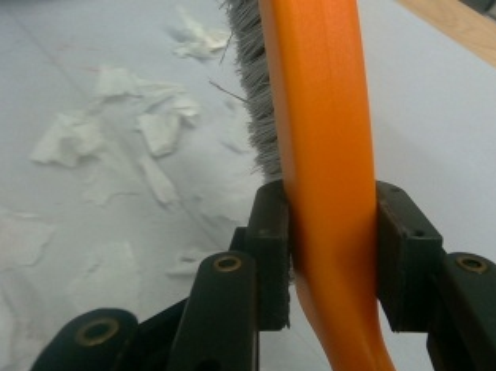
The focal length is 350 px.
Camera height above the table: 0.21m.
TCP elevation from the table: 0.11m.
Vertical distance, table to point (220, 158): 0.00m.
